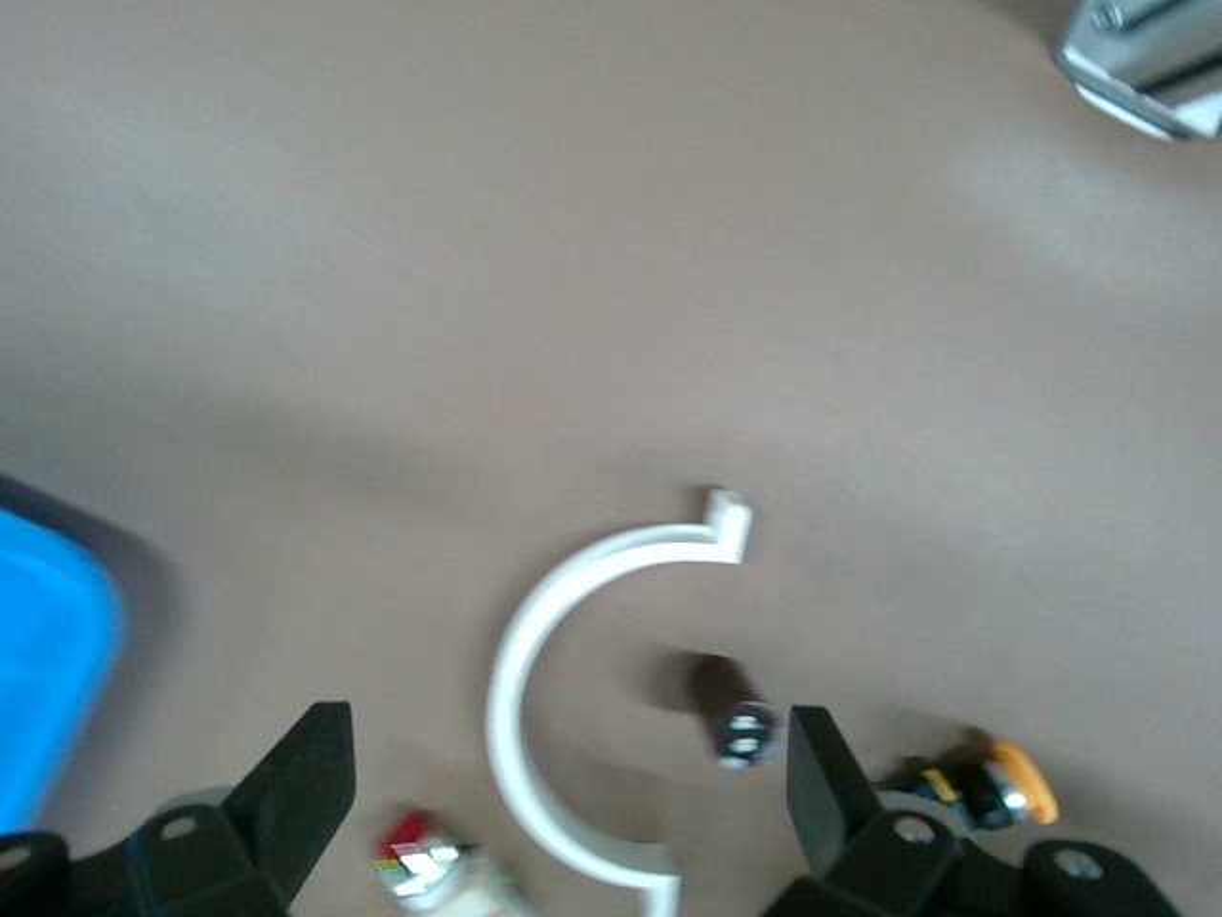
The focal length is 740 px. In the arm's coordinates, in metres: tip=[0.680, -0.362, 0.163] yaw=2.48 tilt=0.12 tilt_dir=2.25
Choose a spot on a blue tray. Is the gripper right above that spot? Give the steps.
Blue tray: pixel (62, 619)
Where the gripper would land: (550, 574)
Gap right in the image ≈ -0.196 m
Gap up in the image ≈ -0.011 m
Image right, in the arm's axes = (cos(yaw), sin(yaw)) = (cos(2.48), sin(2.48)) = (-0.789, 0.614)
Image up, in the arm's axes = (-sin(yaw), cos(yaw)) = (-0.614, -0.789)
Move = gap right × image right + gap up × image up = -0.196 × (-0.789, 0.614) + (-0.011) × (-0.614, -0.789) = (0.161, -0.112) m
Goal = tip + move = (0.680, -0.362) + (0.161, -0.112) = (0.841, -0.474) m
Length of the move = √(0.161² + (-0.112)²) = 0.196 m
Lined up (within 0.02 m)? 0.196 ≥ 0.02, so no
